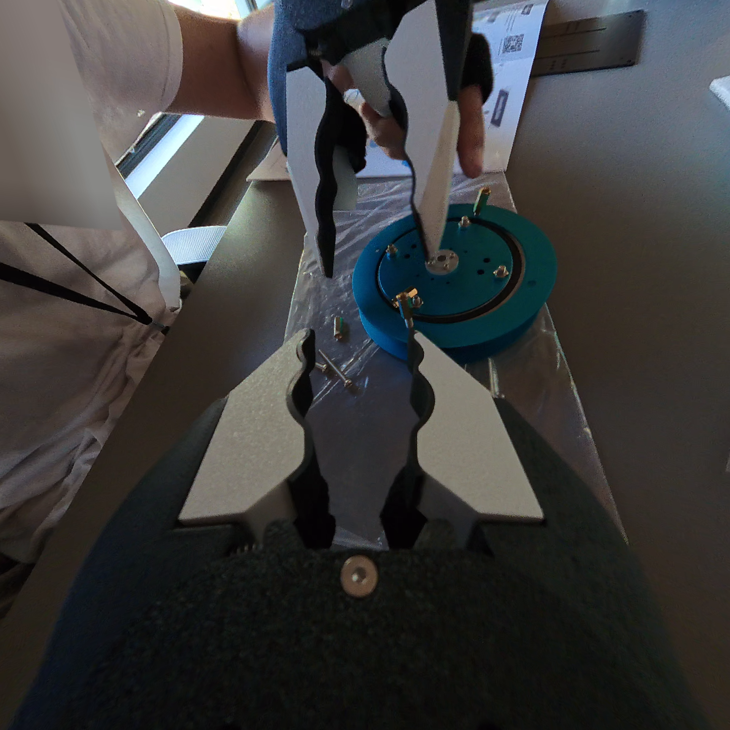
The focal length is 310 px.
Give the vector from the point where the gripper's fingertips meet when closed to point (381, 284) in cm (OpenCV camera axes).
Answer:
(1.1, -3.6, 4.3)

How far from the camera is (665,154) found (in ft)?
0.745

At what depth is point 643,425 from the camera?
0.143 metres

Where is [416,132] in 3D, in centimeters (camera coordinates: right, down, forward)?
(2.3, -10.5, 13.9)

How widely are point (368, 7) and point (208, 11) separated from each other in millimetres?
3604

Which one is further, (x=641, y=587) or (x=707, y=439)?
(x=707, y=439)

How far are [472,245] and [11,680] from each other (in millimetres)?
339

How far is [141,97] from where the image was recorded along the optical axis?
30.8 cm

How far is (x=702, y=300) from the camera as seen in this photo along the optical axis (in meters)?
0.166

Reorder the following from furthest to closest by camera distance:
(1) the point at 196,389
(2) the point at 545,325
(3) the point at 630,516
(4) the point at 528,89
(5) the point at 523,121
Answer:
(4) the point at 528,89, (5) the point at 523,121, (1) the point at 196,389, (2) the point at 545,325, (3) the point at 630,516

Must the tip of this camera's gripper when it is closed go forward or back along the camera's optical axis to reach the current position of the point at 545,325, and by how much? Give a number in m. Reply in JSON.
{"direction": "forward", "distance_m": 0.029}

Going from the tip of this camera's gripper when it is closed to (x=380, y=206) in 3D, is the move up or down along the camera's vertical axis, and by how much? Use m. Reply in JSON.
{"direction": "up", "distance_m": 0.129}

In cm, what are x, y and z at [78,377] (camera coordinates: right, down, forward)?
(-30.7, 1.4, 32.8)

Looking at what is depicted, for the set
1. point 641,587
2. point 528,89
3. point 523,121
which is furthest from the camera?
point 528,89

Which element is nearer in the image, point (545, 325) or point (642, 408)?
point (642, 408)

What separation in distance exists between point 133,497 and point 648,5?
0.637 metres

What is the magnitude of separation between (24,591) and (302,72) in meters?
0.322

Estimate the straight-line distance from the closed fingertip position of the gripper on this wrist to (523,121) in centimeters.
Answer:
30.0

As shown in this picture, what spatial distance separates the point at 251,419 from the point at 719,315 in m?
0.233

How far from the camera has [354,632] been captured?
0.143 feet

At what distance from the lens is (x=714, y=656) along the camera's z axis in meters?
0.104

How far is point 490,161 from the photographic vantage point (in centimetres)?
27.3

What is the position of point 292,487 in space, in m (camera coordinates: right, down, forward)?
(-0.016, 0.028, 0.068)

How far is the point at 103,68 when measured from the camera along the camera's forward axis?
0.274 metres

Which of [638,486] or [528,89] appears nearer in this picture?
[638,486]

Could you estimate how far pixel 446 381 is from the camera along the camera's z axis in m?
0.100

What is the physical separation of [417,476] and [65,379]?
404 millimetres
